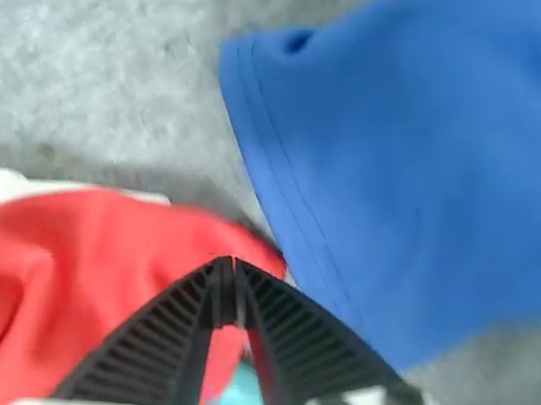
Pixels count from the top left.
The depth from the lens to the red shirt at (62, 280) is 17 centimeters.
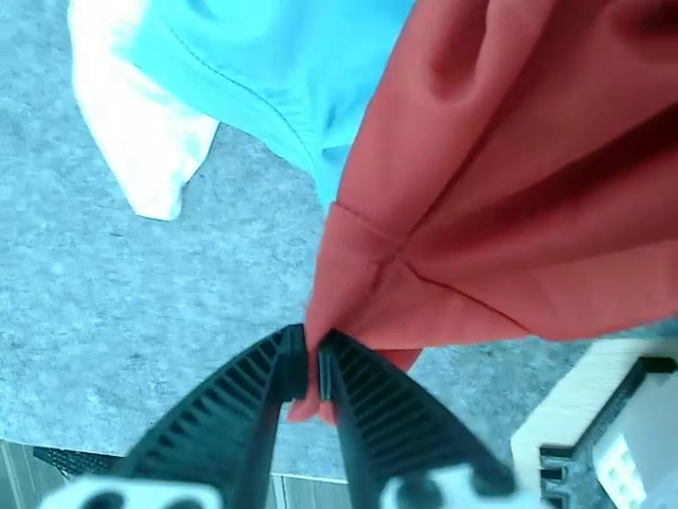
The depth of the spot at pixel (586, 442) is 24 centimeters.
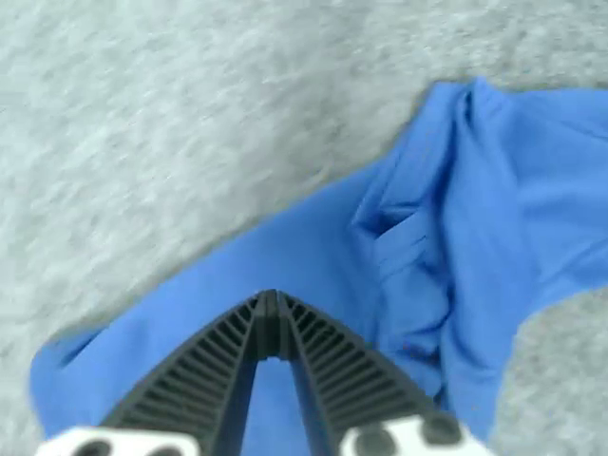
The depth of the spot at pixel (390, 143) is 22 centimeters.
